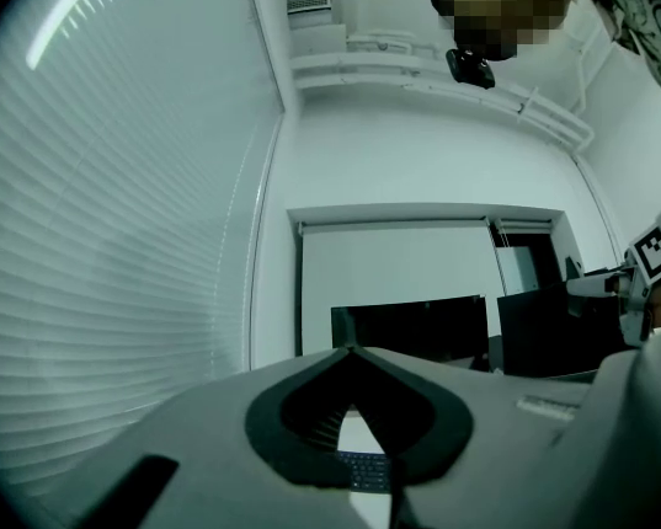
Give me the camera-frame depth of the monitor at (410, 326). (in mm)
612 mm
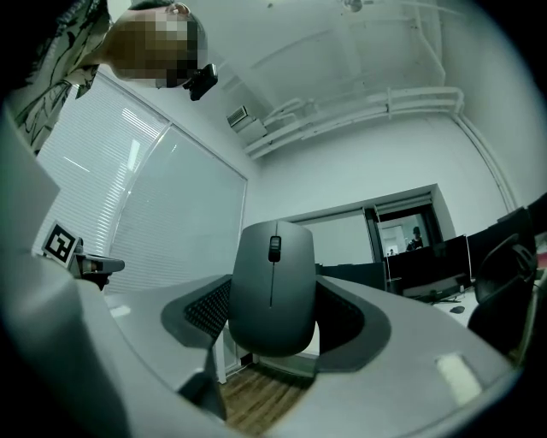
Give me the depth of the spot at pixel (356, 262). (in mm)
1115 mm
